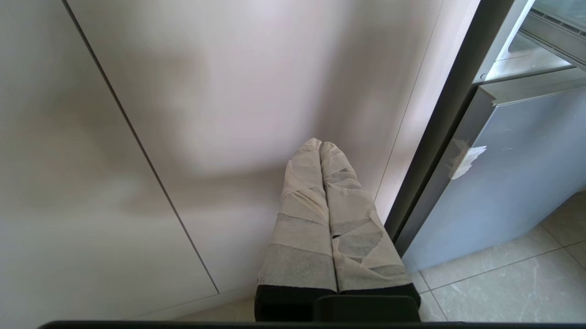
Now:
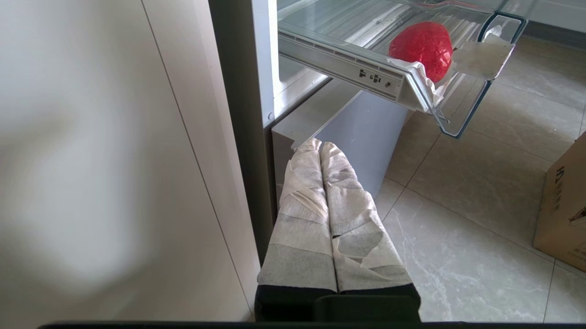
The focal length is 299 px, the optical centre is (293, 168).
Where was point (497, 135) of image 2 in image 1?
hidden
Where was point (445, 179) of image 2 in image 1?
hidden
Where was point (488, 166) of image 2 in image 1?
hidden
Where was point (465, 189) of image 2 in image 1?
hidden
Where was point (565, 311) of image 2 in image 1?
out of view
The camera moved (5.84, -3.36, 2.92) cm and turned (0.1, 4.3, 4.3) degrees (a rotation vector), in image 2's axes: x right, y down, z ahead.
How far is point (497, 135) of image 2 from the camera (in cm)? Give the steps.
Match in image 1: hidden, so can't triangulate
Depth ≈ 157.6 cm
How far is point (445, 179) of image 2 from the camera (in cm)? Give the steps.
Match in image 1: hidden, so can't triangulate
Depth ≈ 138.9 cm
